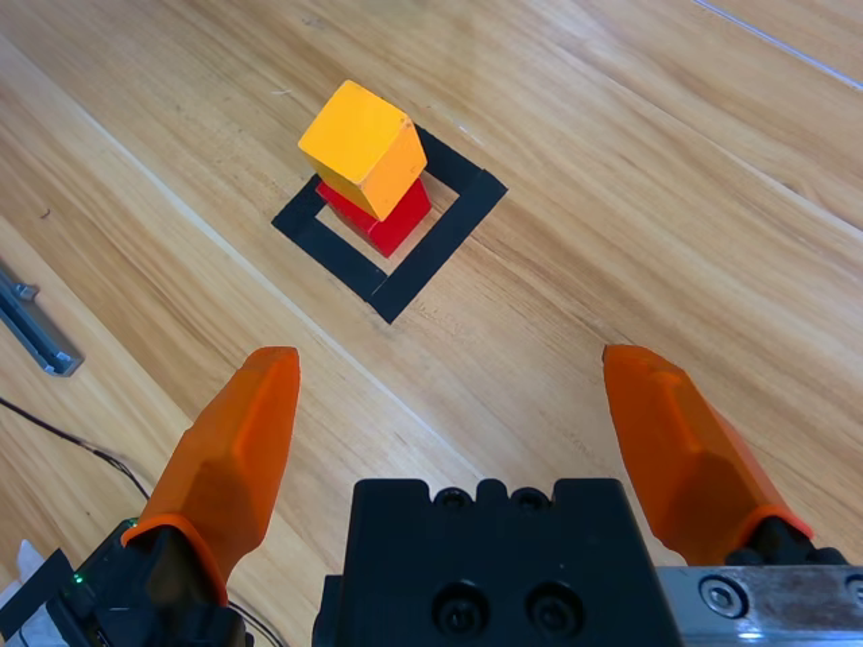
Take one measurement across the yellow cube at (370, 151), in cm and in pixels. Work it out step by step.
True size ≈ 5.3 cm
Opposite edges: (319, 113), (411, 183)
Size in the image = √((411 - 319)² + (183 - 113)²) = 116 px
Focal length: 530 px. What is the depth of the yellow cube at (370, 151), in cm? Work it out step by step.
Distance = focal length × true size / size in the image = 530 × 5.3 / 116 = 24.2 cm
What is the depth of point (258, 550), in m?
0.288
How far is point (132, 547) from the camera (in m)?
0.082
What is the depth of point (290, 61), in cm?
34.5
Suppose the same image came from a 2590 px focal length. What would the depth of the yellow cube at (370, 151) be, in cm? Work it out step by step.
Distance = focal length × true size / size in the image = 2590 × 5.3 / 116 = 118.3 cm
